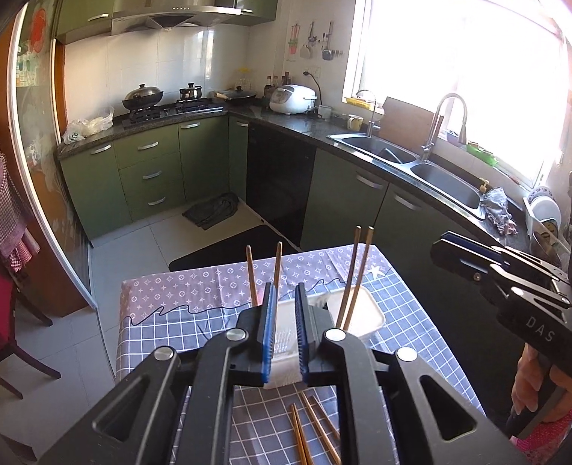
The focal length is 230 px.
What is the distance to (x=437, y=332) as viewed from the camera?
1.221ft

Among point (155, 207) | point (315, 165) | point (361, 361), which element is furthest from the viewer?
point (155, 207)

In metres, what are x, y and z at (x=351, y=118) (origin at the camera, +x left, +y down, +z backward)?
(-0.400, -0.694, -1.242)

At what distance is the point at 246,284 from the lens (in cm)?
44.2

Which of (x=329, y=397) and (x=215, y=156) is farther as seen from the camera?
(x=215, y=156)

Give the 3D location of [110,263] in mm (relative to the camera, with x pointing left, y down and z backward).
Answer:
(1217, 213, -1260)

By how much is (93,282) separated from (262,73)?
2139 mm

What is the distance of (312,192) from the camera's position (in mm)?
1188

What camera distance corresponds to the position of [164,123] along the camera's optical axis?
1.252 meters

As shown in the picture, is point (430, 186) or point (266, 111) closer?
point (430, 186)

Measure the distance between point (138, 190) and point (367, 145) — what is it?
1.534 meters

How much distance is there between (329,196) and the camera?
1100 millimetres

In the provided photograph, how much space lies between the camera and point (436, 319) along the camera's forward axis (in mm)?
813

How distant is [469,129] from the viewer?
0.890 metres

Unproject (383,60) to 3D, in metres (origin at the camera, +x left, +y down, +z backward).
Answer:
(-0.648, -1.145, -1.117)

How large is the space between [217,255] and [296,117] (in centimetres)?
106.1

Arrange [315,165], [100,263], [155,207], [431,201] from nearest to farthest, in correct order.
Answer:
[431,201], [315,165], [100,263], [155,207]

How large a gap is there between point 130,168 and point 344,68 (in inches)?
63.57

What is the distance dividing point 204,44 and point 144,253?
1.834 m

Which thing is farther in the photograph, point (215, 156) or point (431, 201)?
point (215, 156)

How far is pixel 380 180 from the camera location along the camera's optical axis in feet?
2.782

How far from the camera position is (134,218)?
58.58 inches

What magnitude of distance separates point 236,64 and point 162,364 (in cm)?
241.8
